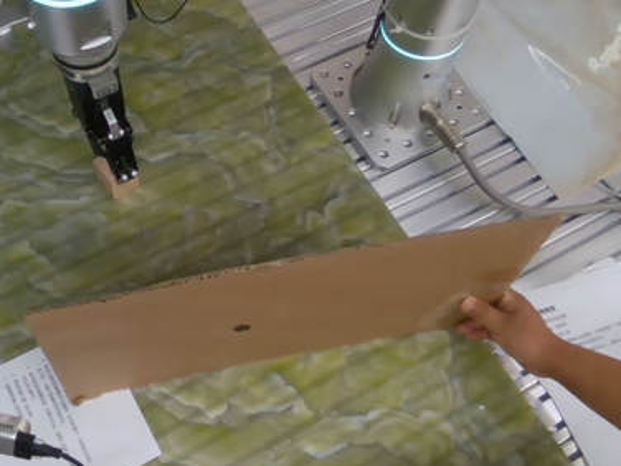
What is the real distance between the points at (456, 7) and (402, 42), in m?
0.097
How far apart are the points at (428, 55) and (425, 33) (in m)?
0.043
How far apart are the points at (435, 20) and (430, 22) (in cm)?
0.7
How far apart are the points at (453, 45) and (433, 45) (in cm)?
3.5
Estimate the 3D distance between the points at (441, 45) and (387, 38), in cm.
7.9
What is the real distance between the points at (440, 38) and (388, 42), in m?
0.078
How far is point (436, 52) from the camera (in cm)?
107.8
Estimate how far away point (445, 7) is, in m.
1.001
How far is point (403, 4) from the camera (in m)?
1.029
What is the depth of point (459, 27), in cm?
104.6
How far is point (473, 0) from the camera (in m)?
1.009
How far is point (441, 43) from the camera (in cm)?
106.3
